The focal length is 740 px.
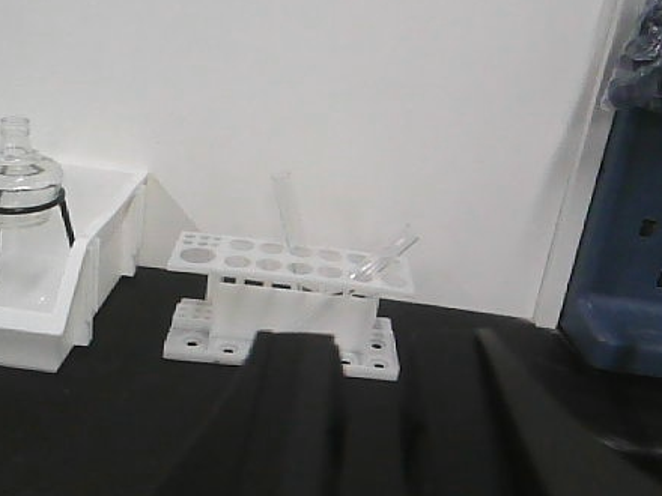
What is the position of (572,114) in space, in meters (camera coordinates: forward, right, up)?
(0.771, 0.256, 0.141)

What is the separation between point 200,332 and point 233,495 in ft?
2.20

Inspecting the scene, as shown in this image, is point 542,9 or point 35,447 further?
point 542,9

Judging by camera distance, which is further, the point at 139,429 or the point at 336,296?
the point at 336,296

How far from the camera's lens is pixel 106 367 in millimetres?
689

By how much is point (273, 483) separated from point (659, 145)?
29.89 inches

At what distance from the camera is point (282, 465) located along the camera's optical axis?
0.08 meters

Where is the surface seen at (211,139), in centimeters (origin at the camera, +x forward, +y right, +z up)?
(79.9, -12.8, 11.7)

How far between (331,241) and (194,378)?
9.15 inches

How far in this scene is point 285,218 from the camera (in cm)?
82.6

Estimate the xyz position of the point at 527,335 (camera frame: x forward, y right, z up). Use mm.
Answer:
(833, 219, -98)

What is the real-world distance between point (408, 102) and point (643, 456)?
40.5 cm

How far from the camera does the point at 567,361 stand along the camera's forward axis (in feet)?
2.60

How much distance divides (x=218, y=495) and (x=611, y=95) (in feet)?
2.21

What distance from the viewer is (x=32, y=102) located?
2.593 feet

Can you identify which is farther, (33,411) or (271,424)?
(33,411)

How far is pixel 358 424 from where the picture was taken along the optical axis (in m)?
0.66

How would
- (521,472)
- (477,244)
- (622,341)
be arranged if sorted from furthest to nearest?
(477,244)
(622,341)
(521,472)

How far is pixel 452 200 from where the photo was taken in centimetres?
81.8

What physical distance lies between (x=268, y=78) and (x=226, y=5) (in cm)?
8.4

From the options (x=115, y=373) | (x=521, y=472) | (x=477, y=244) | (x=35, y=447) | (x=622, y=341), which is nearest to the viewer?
(x=521, y=472)

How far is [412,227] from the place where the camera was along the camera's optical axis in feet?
2.74

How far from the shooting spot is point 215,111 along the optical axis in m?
0.79
